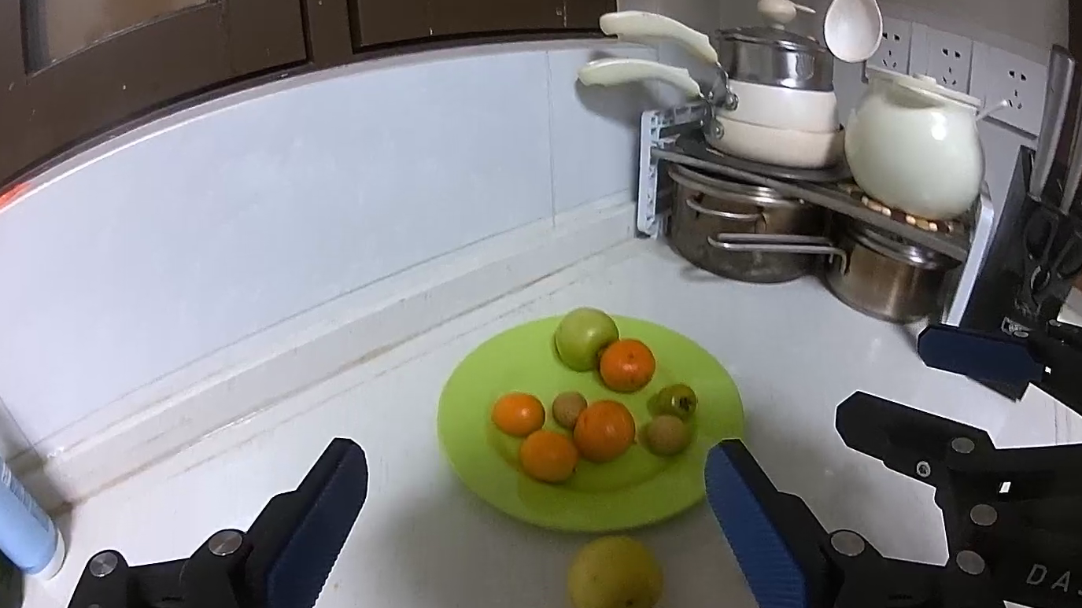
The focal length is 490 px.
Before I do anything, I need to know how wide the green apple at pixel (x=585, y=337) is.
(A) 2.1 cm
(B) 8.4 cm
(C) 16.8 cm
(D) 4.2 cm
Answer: D
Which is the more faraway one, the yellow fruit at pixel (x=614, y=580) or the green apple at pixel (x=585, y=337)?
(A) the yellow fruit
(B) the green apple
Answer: B
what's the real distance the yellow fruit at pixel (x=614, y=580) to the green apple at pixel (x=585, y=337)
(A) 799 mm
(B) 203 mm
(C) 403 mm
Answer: B
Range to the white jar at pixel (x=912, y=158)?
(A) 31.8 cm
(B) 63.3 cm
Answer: A
